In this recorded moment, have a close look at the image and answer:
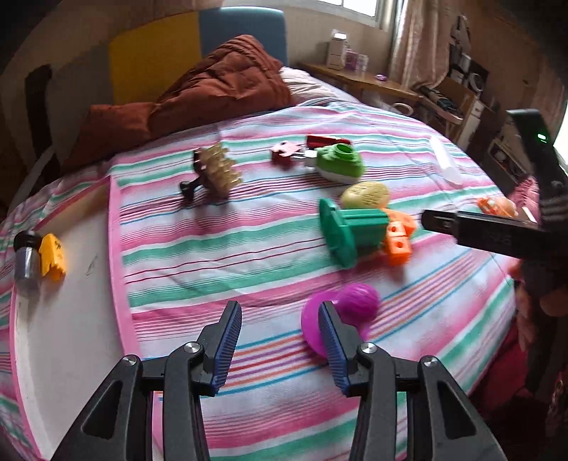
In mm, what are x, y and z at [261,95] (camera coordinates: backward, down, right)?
(-365, -311, -37)

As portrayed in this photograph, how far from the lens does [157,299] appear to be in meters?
0.155

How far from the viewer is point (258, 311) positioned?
6.32 inches

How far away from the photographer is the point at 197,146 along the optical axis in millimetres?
301

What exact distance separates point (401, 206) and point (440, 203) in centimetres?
9.0

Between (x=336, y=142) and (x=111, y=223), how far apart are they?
0.310m

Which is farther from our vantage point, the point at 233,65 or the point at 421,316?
the point at 233,65

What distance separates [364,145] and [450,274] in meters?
0.260

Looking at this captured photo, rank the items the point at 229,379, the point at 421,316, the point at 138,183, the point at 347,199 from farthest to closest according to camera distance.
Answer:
the point at 138,183 > the point at 347,199 > the point at 421,316 > the point at 229,379

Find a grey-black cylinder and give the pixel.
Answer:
(27, 259)

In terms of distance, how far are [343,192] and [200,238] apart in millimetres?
175

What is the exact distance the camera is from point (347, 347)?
78 millimetres

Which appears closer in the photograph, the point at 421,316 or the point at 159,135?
the point at 421,316

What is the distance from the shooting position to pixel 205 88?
1.034ft

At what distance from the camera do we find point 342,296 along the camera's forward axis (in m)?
0.127

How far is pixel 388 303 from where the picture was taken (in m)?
0.169

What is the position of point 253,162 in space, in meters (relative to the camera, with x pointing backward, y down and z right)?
(-0.279, -0.116, -0.035)

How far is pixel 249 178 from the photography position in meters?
0.257
